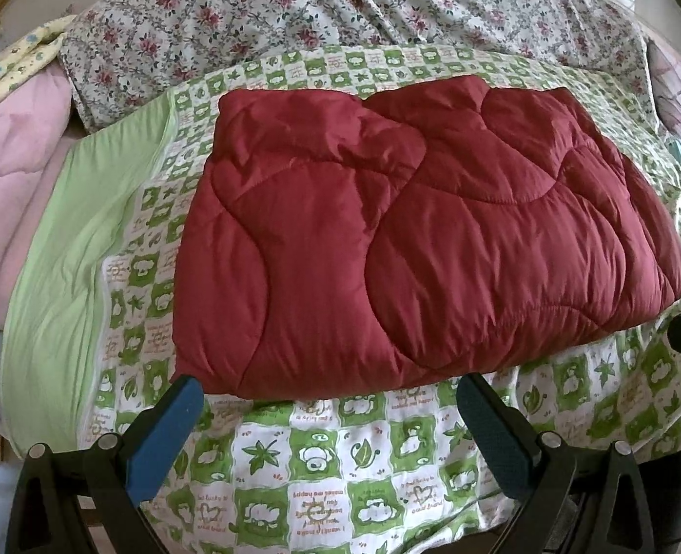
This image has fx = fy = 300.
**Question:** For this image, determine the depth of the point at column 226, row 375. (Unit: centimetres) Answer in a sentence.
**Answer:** From the lens, the point at column 226, row 375 is about 16.9 centimeters away.

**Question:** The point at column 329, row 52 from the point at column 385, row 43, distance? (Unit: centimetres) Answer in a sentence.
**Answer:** The estimated distance from the point at column 385, row 43 to the point at column 329, row 52 is 12.1 centimeters.

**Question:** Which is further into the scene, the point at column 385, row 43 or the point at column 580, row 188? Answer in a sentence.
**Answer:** When the point at column 385, row 43 and the point at column 580, row 188 are compared by camera distance, the farther is the point at column 385, row 43.

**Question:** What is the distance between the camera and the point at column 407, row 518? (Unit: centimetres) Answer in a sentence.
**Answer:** The point at column 407, row 518 appears at a camera distance of 15.1 centimeters.

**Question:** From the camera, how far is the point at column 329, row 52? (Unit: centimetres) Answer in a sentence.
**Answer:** The image puts the point at column 329, row 52 at a depth of 45.4 centimeters.

